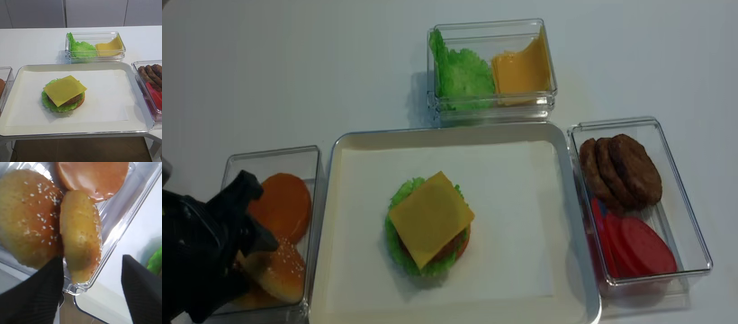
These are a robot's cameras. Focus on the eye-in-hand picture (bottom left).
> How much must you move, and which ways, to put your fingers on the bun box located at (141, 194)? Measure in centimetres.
7.2 cm to the right / 3.8 cm up / 13.9 cm forward
